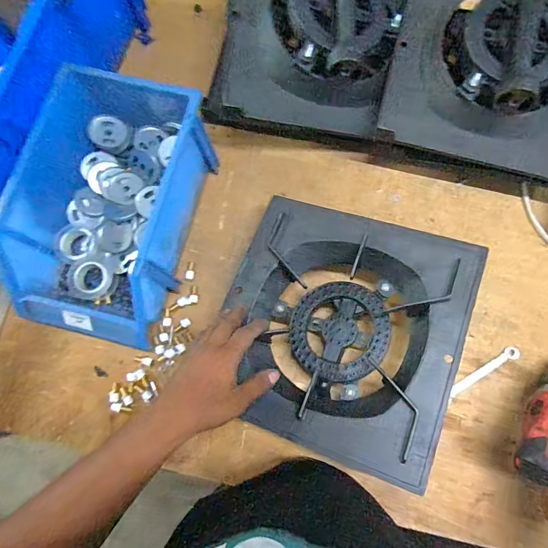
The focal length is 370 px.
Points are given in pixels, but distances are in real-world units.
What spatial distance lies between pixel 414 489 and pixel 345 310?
0.224 m

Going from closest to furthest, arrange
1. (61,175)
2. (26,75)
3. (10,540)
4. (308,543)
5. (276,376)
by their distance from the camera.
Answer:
1. (308,543)
2. (10,540)
3. (276,376)
4. (26,75)
5. (61,175)

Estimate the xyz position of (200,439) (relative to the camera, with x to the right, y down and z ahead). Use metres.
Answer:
(-0.100, 0.231, 0.511)

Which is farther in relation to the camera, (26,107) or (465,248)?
(26,107)

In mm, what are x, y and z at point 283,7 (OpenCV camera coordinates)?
(16, -351, 516)

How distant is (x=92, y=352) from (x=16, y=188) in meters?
0.235

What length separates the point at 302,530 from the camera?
41.5 cm

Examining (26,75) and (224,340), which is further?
(26,75)

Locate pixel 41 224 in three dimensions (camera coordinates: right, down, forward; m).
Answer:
(-0.315, -0.065, 0.542)

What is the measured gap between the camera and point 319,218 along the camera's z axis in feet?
1.641

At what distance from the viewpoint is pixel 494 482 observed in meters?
0.456

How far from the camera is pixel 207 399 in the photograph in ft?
1.207

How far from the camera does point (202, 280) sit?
1.884 ft

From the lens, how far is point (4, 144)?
0.487 metres

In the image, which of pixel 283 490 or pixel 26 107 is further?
pixel 26 107

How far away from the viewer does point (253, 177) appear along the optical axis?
609mm

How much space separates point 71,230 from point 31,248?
0.063 meters

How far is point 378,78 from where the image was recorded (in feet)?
1.731

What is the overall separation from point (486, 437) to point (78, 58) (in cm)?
76.7

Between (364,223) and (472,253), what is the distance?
0.138 meters

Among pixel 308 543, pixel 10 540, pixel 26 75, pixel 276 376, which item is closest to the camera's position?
pixel 308 543

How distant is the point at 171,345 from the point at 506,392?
0.488 m

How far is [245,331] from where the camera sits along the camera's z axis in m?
0.423
